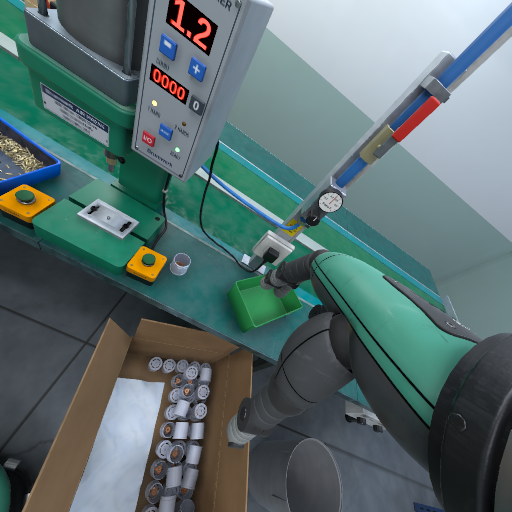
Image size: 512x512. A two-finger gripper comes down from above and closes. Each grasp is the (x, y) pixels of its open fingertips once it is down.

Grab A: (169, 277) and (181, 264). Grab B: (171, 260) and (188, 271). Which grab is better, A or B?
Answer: A

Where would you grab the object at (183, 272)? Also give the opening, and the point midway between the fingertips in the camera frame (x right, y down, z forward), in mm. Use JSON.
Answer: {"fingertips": [[168, 265], [186, 275]], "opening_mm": 53, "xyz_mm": [-210, 38, 599]}

